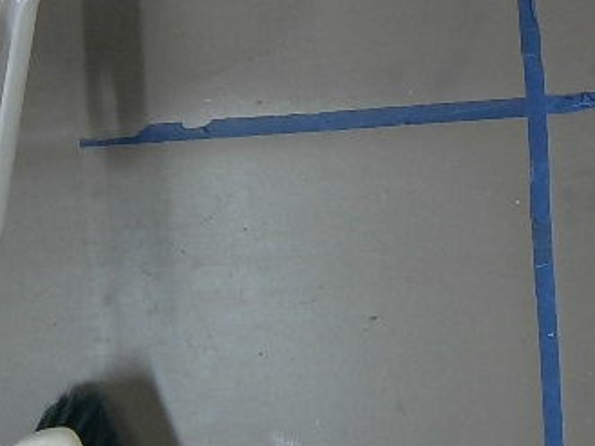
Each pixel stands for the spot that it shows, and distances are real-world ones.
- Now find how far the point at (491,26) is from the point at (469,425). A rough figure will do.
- Approximately 216 millimetres.
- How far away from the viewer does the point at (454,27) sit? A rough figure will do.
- Approximately 420 millimetres.
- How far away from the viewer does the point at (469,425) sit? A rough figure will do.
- Approximately 458 millimetres.
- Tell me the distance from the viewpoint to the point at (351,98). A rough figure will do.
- Approximately 440 millimetres.
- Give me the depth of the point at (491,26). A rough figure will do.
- Approximately 416 millimetres.
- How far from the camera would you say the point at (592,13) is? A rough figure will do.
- Approximately 402 millimetres.
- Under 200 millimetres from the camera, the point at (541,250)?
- No.
